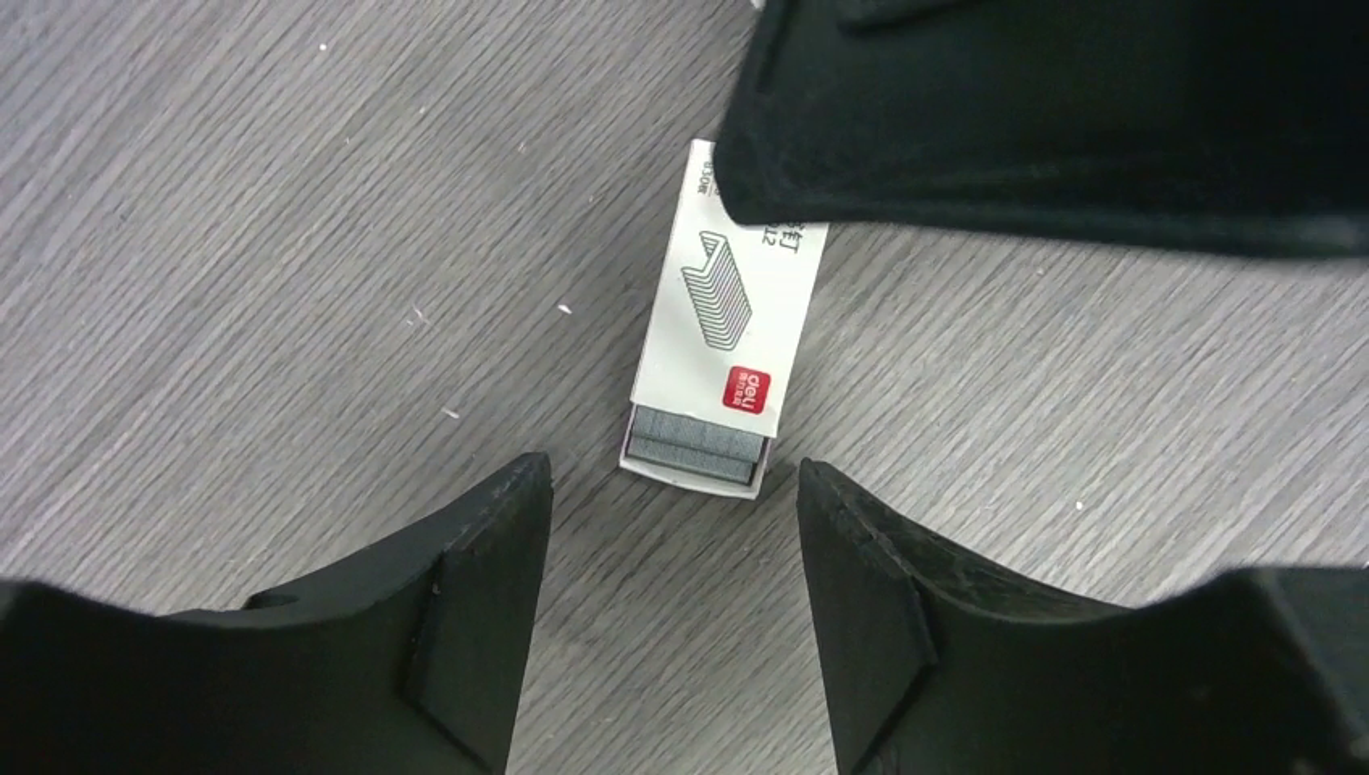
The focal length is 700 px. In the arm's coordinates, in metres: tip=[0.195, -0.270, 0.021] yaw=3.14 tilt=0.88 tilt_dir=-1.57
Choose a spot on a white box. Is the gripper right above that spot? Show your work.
White box: at (727, 307)
Spot straight below the gripper: (669, 474)
Error right in the picture ≈ 0.012 m
Error up in the picture ≈ 0.034 m
Picture right, in the arm's axes = (cos(yaw), sin(yaw)) = (cos(3.14), sin(3.14)) = (-1.000, 0.002)
Picture up, in the arm's axes = (-sin(yaw), cos(yaw)) = (-0.002, -1.000)
Move = error right · picture right + error up · picture up = 0.012 · (-1.000, 0.002) + 0.034 · (-0.002, -1.000) = (-0.012, -0.034) m
Goal = tip + move = (0.195, -0.270) + (-0.012, -0.034) = (0.183, -0.304) m
Length of the move = √((-0.012)² + (-0.034)²) = 0.036 m
Lined up (within 0.02 m)? 0.036 ≥ 0.02, so no
